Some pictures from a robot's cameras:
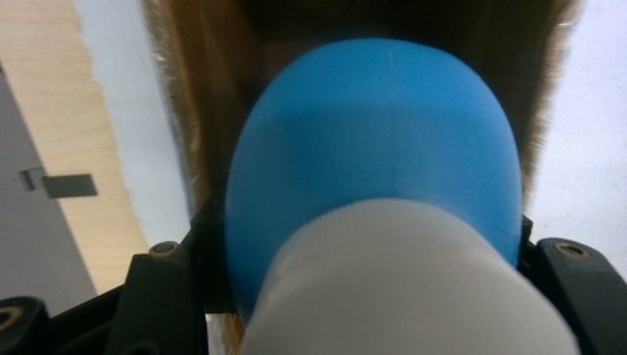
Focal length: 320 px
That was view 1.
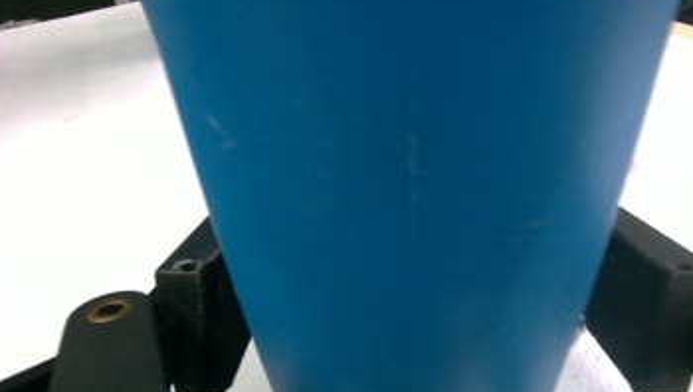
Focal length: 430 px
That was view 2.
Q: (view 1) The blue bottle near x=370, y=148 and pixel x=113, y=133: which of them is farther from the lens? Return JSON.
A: {"estimate": "pixel x=113, y=133"}
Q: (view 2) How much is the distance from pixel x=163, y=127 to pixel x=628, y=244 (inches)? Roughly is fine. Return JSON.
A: {"estimate_in": 11}
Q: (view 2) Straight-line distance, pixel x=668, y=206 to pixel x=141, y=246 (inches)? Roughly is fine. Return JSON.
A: {"estimate_in": 10}
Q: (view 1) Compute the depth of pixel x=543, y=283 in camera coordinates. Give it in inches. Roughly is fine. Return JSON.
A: {"estimate_in": 3}
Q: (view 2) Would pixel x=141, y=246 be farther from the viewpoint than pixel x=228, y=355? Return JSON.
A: {"estimate": true}
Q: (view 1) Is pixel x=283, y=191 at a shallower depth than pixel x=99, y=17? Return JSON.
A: {"estimate": true}
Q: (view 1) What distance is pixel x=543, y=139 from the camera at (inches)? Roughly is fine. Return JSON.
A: {"estimate_in": 10}
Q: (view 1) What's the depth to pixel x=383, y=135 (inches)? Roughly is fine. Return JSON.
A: {"estimate_in": 3}
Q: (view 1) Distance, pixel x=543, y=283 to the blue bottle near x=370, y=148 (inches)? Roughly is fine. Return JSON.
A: {"estimate_in": 2}
